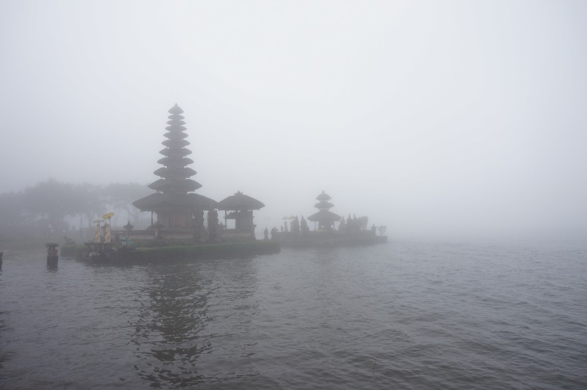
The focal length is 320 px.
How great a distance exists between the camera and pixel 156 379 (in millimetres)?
7504

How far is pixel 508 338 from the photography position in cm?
1048

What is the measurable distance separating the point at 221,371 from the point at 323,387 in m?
2.54

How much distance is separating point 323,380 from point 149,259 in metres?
22.3

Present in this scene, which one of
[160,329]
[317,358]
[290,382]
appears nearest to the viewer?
[290,382]

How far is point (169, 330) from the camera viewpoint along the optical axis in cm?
1083

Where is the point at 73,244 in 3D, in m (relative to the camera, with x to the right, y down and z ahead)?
(-24.13, 5.37, 35.22)

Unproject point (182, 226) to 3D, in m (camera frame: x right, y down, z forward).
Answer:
(-13.00, 3.66, 37.69)

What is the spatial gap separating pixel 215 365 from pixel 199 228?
24.8 m

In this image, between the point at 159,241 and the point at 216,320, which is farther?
the point at 159,241

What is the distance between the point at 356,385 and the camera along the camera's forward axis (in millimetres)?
7398

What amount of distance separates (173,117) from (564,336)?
43.9m

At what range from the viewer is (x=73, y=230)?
2761 inches

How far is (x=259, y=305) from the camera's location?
14.1 meters

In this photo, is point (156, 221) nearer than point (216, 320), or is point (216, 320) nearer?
point (216, 320)

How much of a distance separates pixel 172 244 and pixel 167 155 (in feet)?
52.6

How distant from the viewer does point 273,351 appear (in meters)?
9.25

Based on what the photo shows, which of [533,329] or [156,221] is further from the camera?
[156,221]

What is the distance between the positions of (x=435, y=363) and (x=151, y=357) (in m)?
7.62

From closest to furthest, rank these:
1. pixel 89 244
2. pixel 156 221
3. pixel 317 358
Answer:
pixel 317 358 → pixel 89 244 → pixel 156 221

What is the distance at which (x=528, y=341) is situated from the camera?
1029cm

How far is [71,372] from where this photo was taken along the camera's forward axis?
307 inches

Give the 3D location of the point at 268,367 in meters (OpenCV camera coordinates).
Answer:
(-0.64, 4.41, 8.21)
